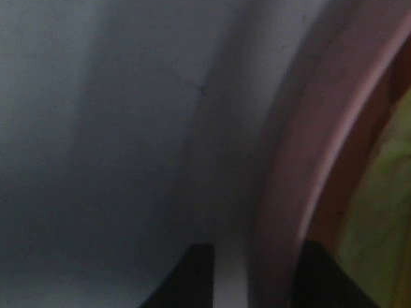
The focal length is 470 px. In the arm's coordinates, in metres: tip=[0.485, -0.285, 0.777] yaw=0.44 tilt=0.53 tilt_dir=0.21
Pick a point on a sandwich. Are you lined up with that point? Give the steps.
Sandwich: at (404, 201)
Where the gripper would land: (229, 248)
Gap right in the image ≈ 0.031 m
Gap up in the image ≈ 0.023 m
Image right, in the arm's axes = (cos(yaw), sin(yaw)) = (cos(0.44), sin(0.44)) = (0.905, 0.426)
Image up, in the arm's axes = (-sin(yaw), cos(yaw)) = (-0.426, 0.905)
Move = gap right × image right + gap up × image up = 0.031 × (0.905, 0.426) + 0.023 × (-0.426, 0.905) = (0.018, 0.034) m
Target = tip + move = (0.485, -0.285) + (0.018, 0.034) = (0.503, -0.251) m
Length of the move = √(0.018² + 0.034²) = 0.038 m
Lined up (within 0.02 m)? 0.038 ≥ 0.02, so no
